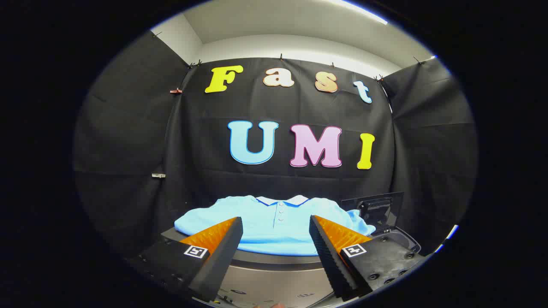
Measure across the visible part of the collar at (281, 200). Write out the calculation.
True size: about 13.5 cm
Endpoints: (261, 202), (308, 199)
Size in the image = sqrt((308 - 261)^2 + (202 - 199)^2) = 47 px
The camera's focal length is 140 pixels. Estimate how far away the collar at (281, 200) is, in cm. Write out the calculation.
Distance from the camera = focal length * true size / size in the image = 140 * 13.5 / 47 = 40.2 cm
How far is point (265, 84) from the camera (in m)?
0.886
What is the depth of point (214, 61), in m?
0.862
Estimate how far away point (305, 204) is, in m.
0.357
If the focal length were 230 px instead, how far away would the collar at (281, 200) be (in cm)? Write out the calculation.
Distance from the camera = focal length * true size / size in the image = 230 * 13.5 / 47 = 66.1 cm
